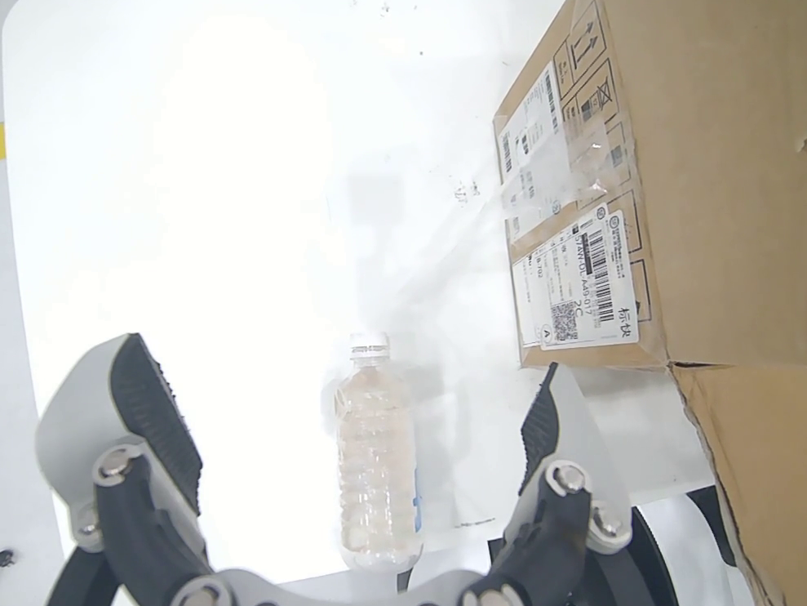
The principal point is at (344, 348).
Prompt: Report x, y, z in mm for the bottle, relative to the camera, with axes x right, y down, z forward.
Response: (24, 135, 278)

